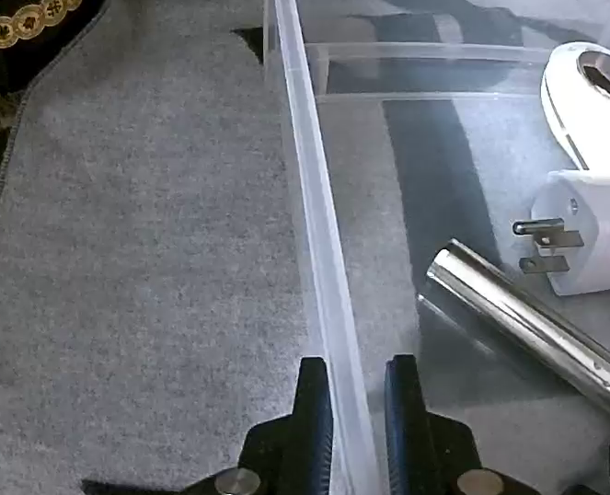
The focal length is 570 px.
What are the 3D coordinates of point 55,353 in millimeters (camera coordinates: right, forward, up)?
(-81, 168, -34)

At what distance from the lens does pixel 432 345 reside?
0.173 m

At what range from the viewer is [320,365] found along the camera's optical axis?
10.4 cm

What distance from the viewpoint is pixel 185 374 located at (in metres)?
0.166

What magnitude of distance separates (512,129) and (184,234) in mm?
141

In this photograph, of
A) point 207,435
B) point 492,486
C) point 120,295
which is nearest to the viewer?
point 492,486

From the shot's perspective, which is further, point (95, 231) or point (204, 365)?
point (95, 231)

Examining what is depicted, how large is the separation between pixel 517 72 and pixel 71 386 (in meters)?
0.217

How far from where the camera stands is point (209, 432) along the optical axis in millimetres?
157

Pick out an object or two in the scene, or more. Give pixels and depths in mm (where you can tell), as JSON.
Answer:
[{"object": "clear rectangular plastic bin", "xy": [591, 4]}, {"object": "shiny metal cylinder", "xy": [554, 340], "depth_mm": 156}, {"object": "white plug adapter", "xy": [591, 231], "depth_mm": 157}]

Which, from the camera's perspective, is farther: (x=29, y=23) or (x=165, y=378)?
(x=29, y=23)

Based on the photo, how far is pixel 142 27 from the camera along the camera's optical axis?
9.32 inches

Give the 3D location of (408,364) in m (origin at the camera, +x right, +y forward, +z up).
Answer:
(0.021, 0.111, -0.024)

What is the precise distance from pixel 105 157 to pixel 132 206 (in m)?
0.027

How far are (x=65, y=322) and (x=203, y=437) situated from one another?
0.060m

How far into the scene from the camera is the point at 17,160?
197 mm

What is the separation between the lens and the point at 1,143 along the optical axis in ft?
0.710

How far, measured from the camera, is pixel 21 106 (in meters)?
0.198
